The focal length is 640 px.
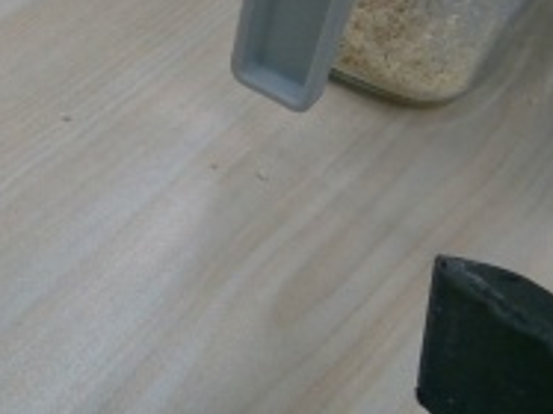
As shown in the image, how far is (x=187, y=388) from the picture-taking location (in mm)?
133

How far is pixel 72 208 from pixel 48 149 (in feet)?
0.068

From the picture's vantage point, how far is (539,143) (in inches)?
7.62

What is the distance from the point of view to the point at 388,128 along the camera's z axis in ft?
0.617

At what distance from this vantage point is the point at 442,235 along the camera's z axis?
16.9 centimetres

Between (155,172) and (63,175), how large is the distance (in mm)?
24

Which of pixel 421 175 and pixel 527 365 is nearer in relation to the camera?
pixel 527 365

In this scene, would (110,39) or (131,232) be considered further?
(110,39)

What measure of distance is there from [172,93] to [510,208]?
94mm

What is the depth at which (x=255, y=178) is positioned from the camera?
17.0 centimetres

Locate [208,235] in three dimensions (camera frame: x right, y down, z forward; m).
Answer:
(-0.017, 0.007, 0.157)

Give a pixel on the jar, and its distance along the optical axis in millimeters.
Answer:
(421, 16), 172 millimeters

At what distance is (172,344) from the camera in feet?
0.454

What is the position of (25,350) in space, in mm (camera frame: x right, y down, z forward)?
(-54, 31, 131)

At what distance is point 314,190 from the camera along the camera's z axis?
0.171 meters

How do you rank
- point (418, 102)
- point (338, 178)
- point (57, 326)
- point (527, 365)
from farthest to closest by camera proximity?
point (418, 102), point (338, 178), point (57, 326), point (527, 365)

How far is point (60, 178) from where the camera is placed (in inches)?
6.27

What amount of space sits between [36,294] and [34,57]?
8.0 centimetres
